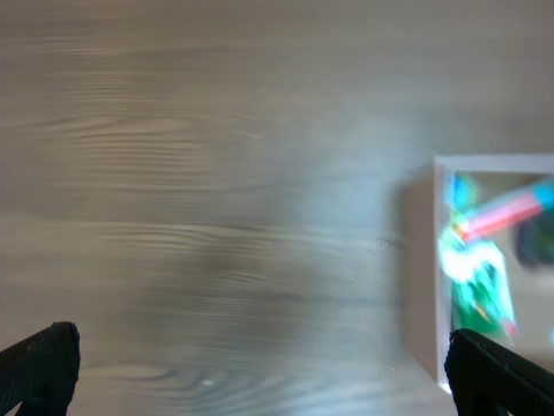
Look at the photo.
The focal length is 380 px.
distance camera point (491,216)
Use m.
0.369 metres
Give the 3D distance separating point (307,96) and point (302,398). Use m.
0.337 metres
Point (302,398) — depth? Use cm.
40.8 centimetres
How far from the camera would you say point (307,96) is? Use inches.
17.0 inches
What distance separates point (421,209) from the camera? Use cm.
36.6 centimetres
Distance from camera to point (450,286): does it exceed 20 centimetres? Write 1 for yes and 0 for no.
1
